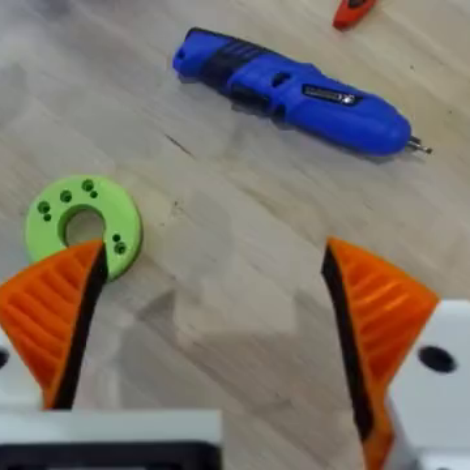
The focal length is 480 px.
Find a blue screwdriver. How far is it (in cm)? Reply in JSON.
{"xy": [293, 90], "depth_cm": 37.0}
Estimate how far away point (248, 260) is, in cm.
37.8
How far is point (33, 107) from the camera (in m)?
0.399
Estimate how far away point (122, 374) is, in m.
0.357
